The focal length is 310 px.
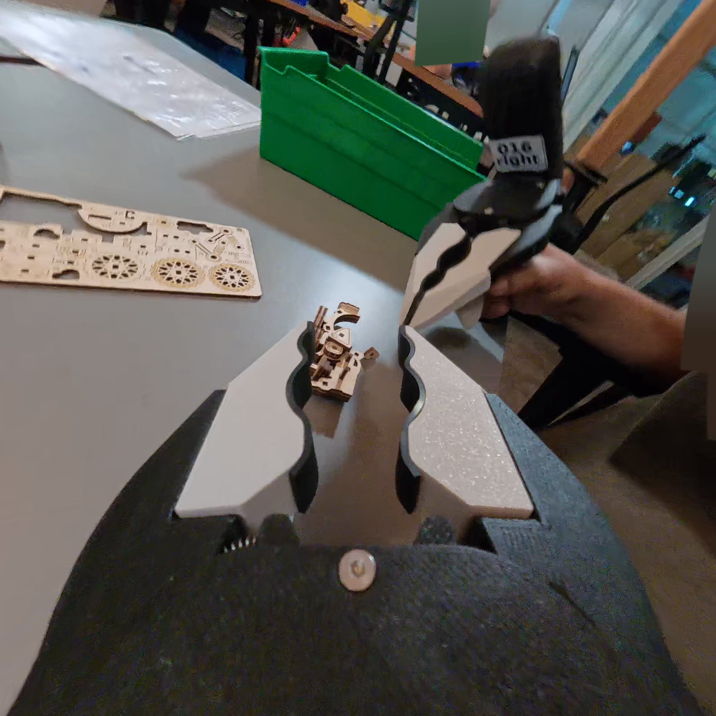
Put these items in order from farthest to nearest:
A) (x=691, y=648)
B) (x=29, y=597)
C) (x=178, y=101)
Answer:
(x=178, y=101), (x=691, y=648), (x=29, y=597)

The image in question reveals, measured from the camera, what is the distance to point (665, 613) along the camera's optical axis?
15.2 cm

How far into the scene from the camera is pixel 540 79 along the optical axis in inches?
6.93

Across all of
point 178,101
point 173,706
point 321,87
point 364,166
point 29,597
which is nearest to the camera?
point 173,706

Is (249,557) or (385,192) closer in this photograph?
(249,557)

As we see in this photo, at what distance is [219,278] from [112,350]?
0.296 feet

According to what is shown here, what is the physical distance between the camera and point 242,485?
0.221 feet

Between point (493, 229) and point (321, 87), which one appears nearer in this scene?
point (493, 229)

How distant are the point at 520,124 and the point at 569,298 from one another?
0.145m

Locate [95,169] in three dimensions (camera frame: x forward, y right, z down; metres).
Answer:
(0.268, -0.222, -0.160)

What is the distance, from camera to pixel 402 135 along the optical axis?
338mm

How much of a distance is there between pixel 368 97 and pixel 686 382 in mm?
541

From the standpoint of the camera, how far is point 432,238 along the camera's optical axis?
240mm

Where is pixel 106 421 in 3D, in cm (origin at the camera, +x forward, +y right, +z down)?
(15.6, -12.3, 3.1)

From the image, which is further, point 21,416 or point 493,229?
point 493,229

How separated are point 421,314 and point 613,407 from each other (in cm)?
22.3

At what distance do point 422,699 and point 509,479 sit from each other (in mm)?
42

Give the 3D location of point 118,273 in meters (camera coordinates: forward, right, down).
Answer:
(0.210, -0.159, -0.056)

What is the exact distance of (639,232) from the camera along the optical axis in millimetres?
3332

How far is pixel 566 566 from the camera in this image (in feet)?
0.177

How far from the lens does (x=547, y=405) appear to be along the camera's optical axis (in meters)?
0.419

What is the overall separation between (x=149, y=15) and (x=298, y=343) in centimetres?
277.6

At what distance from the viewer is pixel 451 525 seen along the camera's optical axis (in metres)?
0.066
